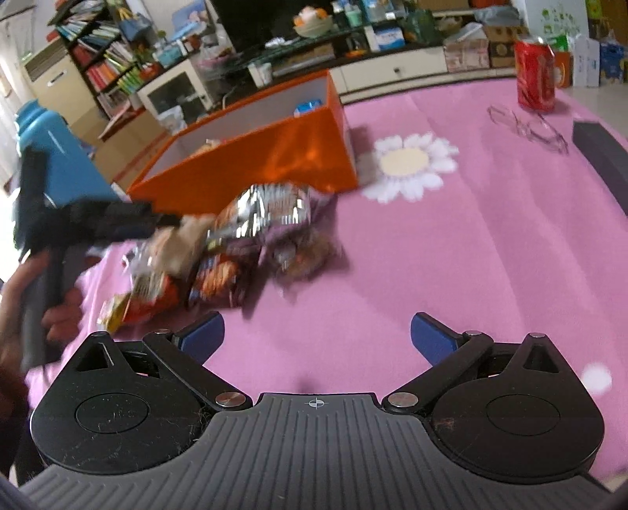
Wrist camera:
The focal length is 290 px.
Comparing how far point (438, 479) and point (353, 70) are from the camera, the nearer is point (438, 479).
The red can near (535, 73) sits 26.7 centimetres from the camera.
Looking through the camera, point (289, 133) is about 26.7 centimetres away.
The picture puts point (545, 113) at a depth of 30.2 centimetres.
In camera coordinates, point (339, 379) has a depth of 18.7 centimetres.
